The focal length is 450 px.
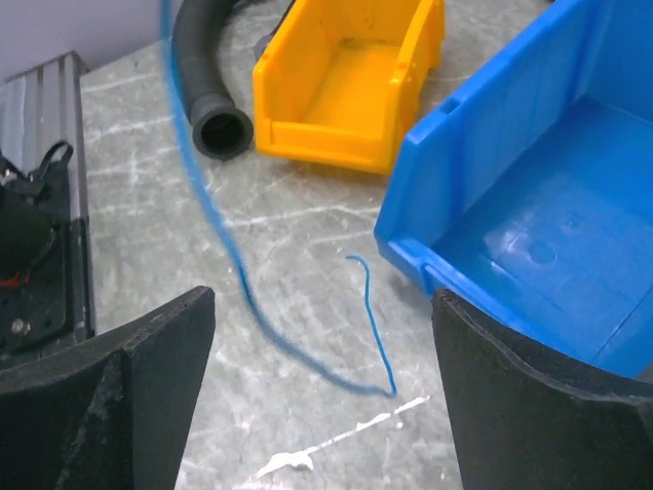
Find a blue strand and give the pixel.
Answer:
(373,319)

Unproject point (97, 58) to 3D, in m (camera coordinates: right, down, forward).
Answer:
(-0.303, -0.247, 0.591)

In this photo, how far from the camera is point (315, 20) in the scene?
0.402 metres

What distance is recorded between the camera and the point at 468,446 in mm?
107

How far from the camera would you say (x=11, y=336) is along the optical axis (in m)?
0.365

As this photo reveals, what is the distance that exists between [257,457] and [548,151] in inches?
12.01

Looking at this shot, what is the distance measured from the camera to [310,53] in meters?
0.406

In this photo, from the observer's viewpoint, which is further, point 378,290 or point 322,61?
point 322,61

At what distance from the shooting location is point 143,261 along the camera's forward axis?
38.6 cm

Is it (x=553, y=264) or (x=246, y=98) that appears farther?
(x=246, y=98)

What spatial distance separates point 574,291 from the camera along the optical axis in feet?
0.933

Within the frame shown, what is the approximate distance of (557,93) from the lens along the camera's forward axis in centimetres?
31.9

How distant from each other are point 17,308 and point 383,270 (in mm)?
306

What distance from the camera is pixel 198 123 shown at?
0.381 metres

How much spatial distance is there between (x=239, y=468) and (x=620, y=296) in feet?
0.873

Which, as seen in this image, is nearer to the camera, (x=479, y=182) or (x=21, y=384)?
(x=21, y=384)

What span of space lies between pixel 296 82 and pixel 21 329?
1.005 feet

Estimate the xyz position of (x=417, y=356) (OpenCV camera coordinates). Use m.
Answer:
(0.060, 0.074, 0.292)
